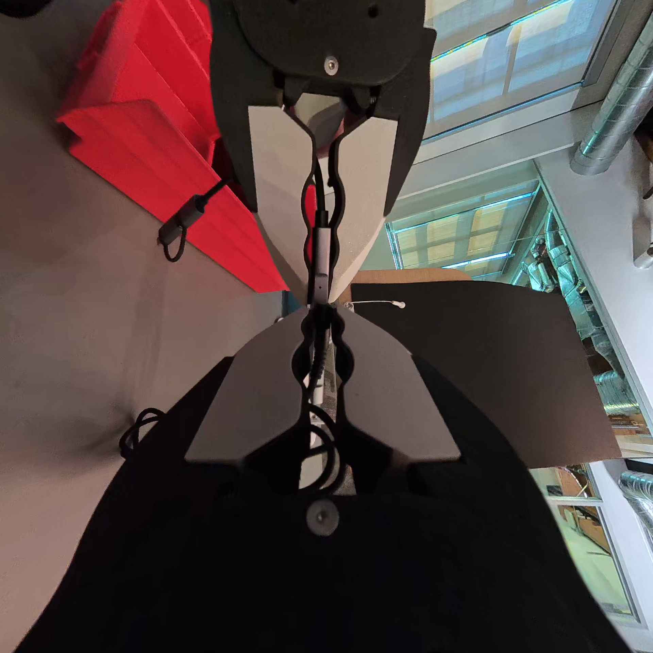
I need to know which is nearer the camera, the hub at (321, 254) or the red bin at (141, 123).
=> hub
Estimate the distance between the camera and the black mat at (477, 371). (in mm)
=> 418
What is the depth value of the point at (620, 466) in mm?
=> 2822
closest to cam between the point at (204, 180) and the point at (409, 178)?
=> point at (204, 180)
How far away from the viewer does the point at (645, 509) sit in mm?
=> 2356
